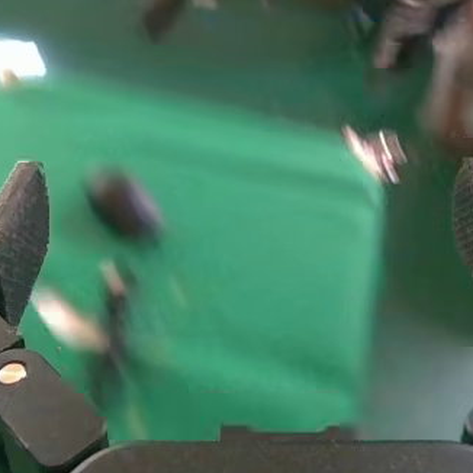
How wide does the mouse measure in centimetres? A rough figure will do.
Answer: 4cm
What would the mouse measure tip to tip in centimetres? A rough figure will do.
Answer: 7cm
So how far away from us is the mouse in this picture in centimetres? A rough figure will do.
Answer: 50cm
